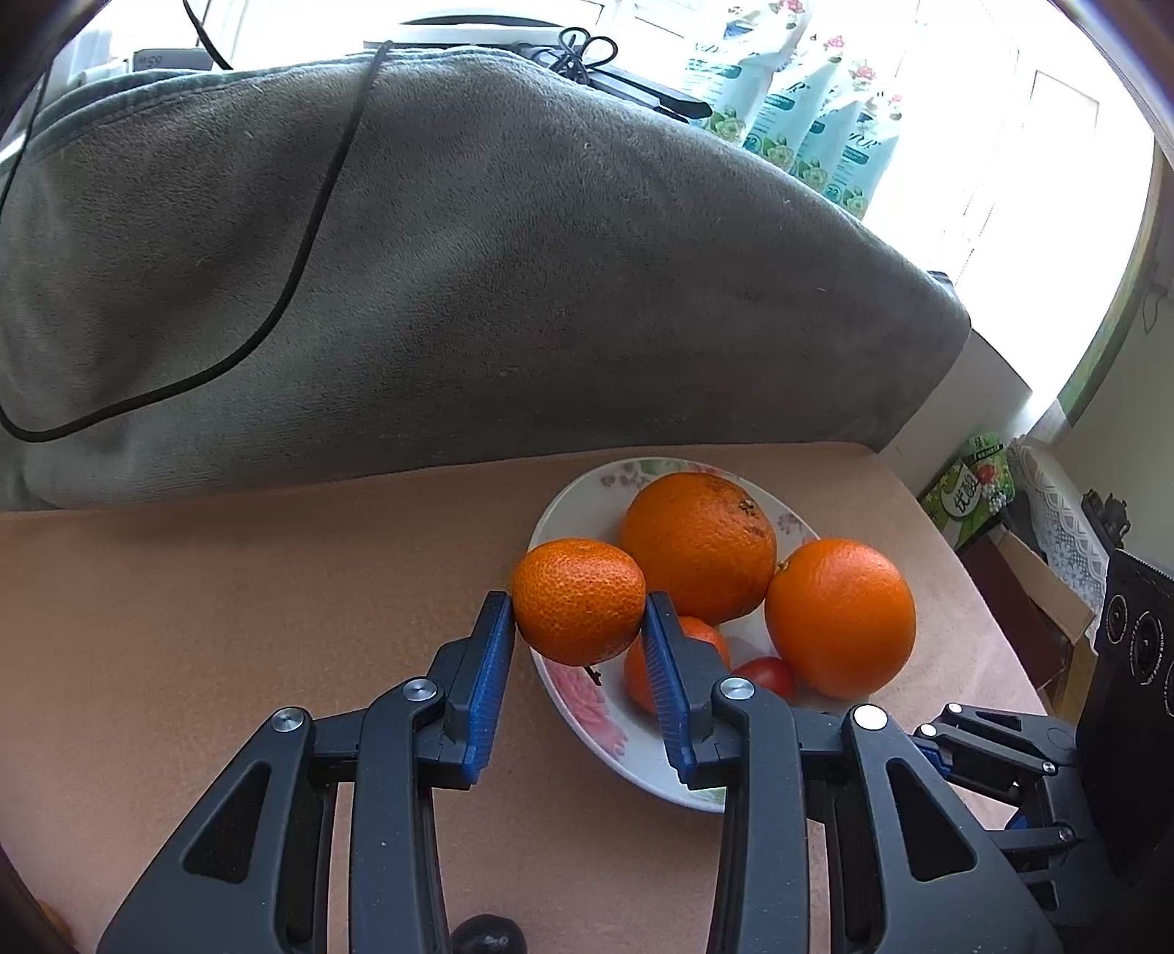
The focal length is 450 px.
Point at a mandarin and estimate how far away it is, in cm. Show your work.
Location: (578, 600)
Endpoints: (510, 591), (643, 613)
Span in pixels = √((643 − 510)² + (613 − 591)²) = 135 px
Real span ≈ 3.5 cm
Distance from the camera = focal length × real span / span in pixels = 450 × 3.5 / 135 = 11.7 cm
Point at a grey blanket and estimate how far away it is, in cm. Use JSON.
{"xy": [441, 257], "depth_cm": 13.0}
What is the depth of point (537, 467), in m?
0.237
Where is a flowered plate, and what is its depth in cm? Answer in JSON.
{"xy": [588, 507], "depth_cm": 20.7}
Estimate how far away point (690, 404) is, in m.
0.249
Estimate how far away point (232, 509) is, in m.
0.167
